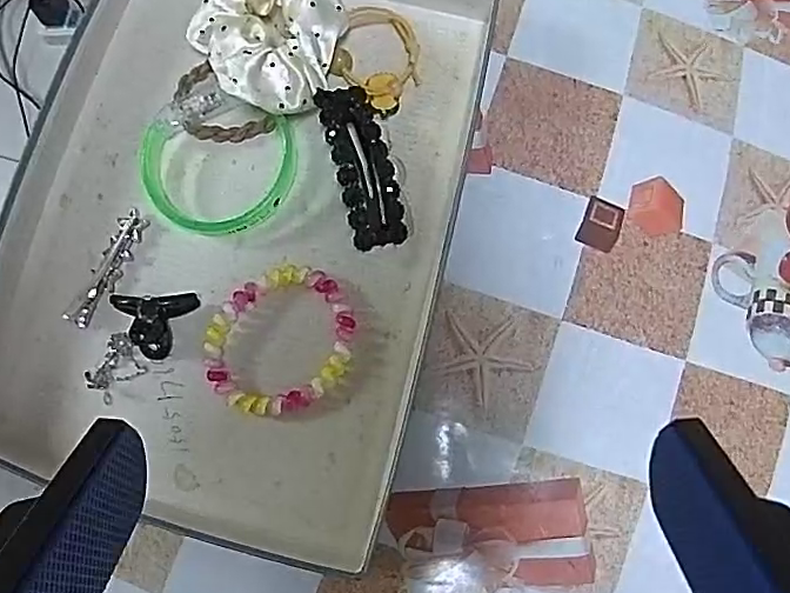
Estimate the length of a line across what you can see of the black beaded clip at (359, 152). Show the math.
Physical span ≈ 7.9 cm
Edge pixels: (342, 88), (385, 244)
Span in the image = √((385 - 342)² + (244 - 88)²) = 162 px
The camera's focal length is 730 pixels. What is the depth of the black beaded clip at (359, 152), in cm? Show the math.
Depth = focal length × physical span / span in the image = 730 × 7.9 / 162 = 35.6 cm
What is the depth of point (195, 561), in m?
0.30
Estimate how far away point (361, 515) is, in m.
0.31
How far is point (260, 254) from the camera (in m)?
0.34
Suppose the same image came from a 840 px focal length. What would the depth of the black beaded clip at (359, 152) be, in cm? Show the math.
Depth = focal length × physical span / span in the image = 840 × 7.9 / 162 = 41.0 cm
